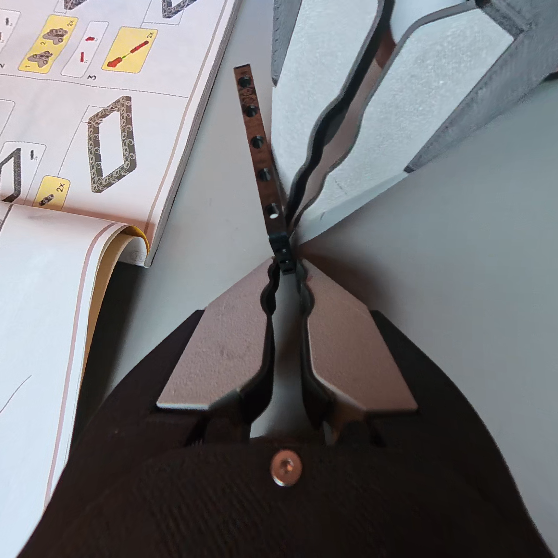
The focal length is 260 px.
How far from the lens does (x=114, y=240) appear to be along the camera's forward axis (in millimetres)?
140

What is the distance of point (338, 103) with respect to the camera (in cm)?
9.6

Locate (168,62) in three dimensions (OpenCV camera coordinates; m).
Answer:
(-0.079, -0.155, 0.195)

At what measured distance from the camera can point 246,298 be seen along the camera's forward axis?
0.101 m

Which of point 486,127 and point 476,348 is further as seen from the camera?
point 486,127

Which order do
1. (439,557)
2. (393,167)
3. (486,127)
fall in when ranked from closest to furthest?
1. (439,557)
2. (393,167)
3. (486,127)

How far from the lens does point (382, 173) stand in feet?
0.323

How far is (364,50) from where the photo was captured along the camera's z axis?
8.5cm

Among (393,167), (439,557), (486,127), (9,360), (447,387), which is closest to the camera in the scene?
(439,557)

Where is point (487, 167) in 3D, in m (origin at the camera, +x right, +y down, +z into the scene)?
(0.128, -0.068, 0.157)

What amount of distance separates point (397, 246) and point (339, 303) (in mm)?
76

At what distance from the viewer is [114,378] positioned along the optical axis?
15.0cm

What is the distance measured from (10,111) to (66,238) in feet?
0.489

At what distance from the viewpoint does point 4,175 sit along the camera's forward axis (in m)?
0.184

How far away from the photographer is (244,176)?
0.566ft

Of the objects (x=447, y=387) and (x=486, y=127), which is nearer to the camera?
(x=447, y=387)

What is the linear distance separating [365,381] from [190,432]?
0.045 m

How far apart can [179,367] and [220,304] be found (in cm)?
2.9

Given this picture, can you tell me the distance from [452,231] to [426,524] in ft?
0.492

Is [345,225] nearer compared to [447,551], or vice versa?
[447,551]

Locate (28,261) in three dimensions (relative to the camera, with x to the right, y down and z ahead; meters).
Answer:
(-0.119, -0.008, 0.131)

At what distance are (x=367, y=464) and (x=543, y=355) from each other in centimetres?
14.6

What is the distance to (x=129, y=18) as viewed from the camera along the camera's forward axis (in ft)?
0.687
